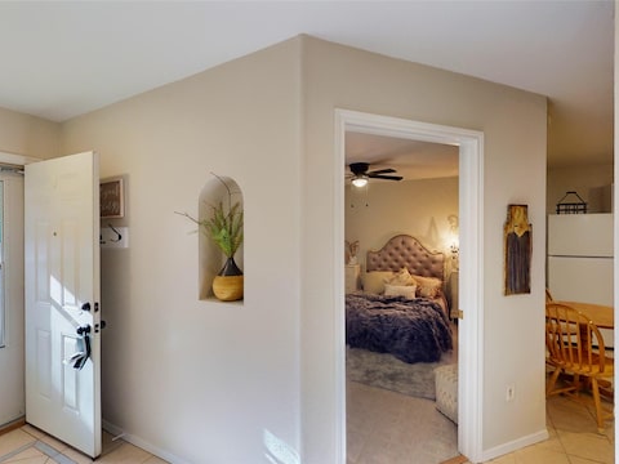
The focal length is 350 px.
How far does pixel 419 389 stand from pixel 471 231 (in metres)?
1.82

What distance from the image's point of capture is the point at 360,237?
632 cm

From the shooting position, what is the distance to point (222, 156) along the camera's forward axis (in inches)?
76.9

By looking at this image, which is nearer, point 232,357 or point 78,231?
point 232,357

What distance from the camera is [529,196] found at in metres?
2.38

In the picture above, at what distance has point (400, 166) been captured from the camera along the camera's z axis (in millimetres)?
4719

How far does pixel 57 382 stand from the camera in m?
2.42

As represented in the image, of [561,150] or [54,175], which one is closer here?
[54,175]

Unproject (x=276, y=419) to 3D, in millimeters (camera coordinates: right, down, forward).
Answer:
(-164, 938, 1760)

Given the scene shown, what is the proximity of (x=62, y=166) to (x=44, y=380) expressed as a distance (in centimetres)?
153

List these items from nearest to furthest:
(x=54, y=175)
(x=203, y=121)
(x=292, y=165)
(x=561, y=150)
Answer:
(x=292, y=165) → (x=203, y=121) → (x=54, y=175) → (x=561, y=150)

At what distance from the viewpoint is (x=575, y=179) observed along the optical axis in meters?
5.07

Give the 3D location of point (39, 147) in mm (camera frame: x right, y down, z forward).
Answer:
(-2139, -668, 2784)

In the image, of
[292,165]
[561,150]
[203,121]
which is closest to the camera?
[292,165]

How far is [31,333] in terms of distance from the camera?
102 inches

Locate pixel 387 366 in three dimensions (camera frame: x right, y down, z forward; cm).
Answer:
(84, 146, 380)

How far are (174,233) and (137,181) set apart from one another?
0.51 meters

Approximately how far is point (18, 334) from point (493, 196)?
3.56 metres

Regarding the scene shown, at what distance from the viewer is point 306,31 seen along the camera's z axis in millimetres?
1616

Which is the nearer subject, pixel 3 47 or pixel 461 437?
pixel 3 47

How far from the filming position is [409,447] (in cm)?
238

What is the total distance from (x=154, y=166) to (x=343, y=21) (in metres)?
1.45

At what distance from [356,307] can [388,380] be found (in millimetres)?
1167
